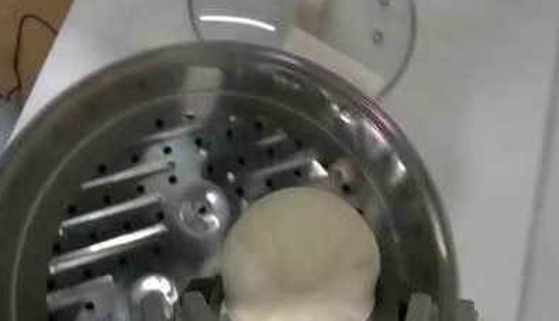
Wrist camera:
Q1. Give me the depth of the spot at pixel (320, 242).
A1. around 233 mm

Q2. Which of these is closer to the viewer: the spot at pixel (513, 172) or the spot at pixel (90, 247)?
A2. the spot at pixel (90, 247)

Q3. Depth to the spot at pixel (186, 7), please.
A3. around 560 mm

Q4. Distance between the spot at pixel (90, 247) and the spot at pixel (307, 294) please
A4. around 180 mm

